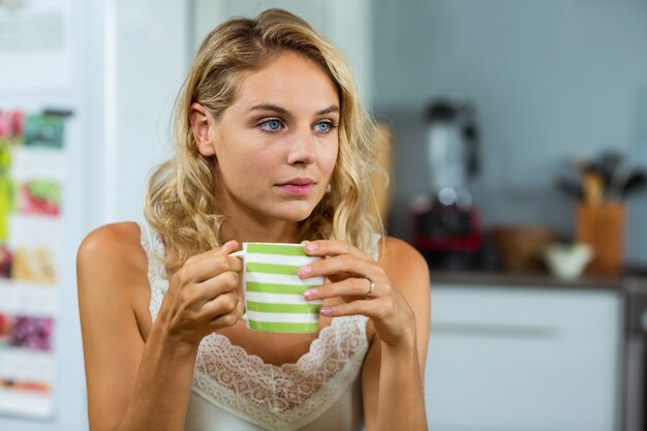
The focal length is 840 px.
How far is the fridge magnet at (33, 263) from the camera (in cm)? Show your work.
Edge pixels: (11, 266), (55, 267)
Real span ≈ 10.9 cm
Span in pixels = sqrt((55 - 11)^2 + (267 - 266)^2) = 44 px
Depth = focal length * real span / span in pixels = 840 * 10.9 / 44 = 208.1 cm
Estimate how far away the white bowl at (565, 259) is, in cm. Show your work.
Edge pixels: (543, 256), (593, 256)
Real span ≈ 17.8 cm
Span in pixels = 593 - 543 = 50 px
Depth = focal length * real span / span in pixels = 840 * 17.8 / 50 = 299.0 cm
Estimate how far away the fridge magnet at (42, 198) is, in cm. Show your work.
Edge pixels: (18, 198), (61, 198)
Real span ≈ 10.5 cm
Span in pixels = 61 - 18 = 43 px
Depth = focal length * real span / span in pixels = 840 * 10.5 / 43 = 205.1 cm
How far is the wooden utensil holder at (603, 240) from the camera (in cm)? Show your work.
Edge pixels: (604, 201), (604, 275)
Real span ≈ 27.9 cm
Span in pixels = 275 - 201 = 74 px
Depth = focal length * real span / span in pixels = 840 * 27.9 / 74 = 316.7 cm
